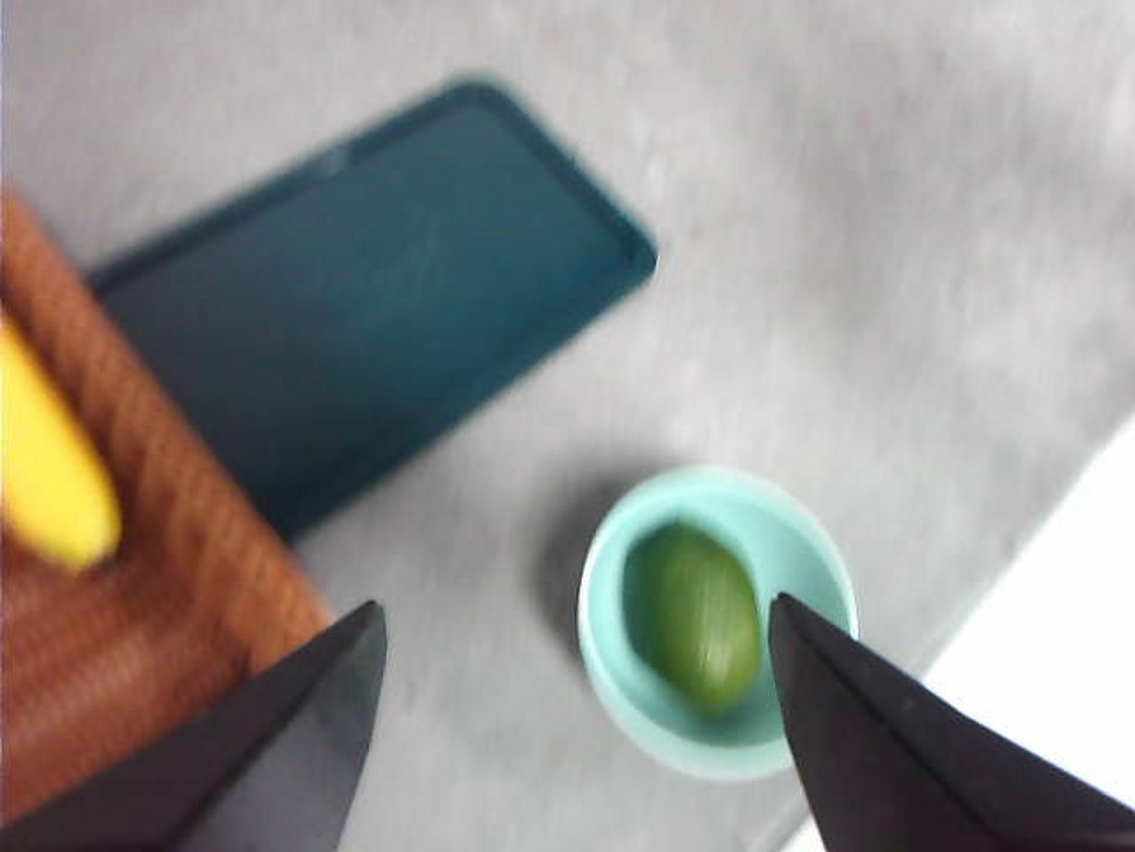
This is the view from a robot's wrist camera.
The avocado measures 0.078 meters across.
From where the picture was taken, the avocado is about 0.349 meters away.
